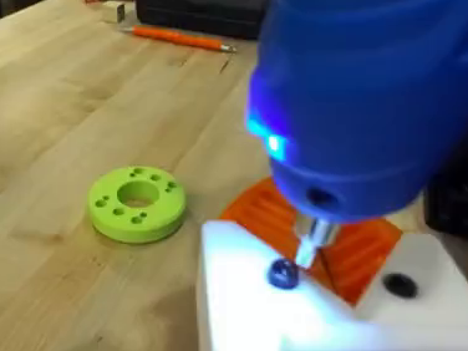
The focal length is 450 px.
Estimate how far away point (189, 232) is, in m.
0.40
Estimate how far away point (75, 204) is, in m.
0.42
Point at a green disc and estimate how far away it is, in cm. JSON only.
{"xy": [138, 197], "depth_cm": 42.5}
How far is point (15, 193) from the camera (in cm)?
42.9
